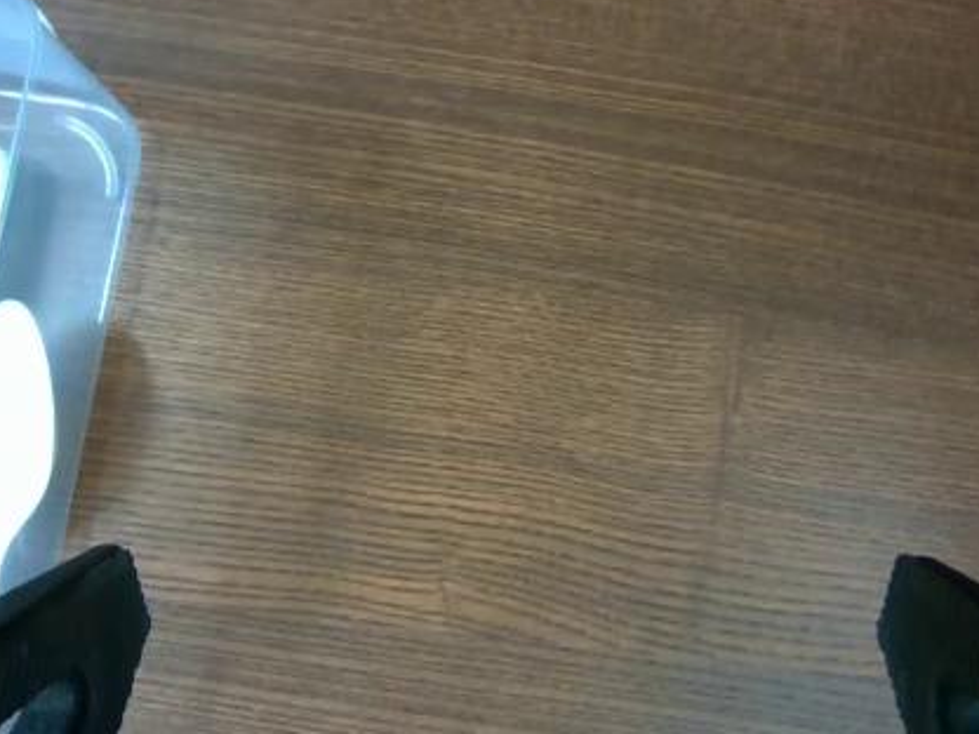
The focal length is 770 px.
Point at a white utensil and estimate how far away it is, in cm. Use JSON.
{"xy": [8, 419], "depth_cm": 19.8}
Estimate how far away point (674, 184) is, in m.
0.238
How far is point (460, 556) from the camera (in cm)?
21.9
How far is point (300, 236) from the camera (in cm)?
23.0
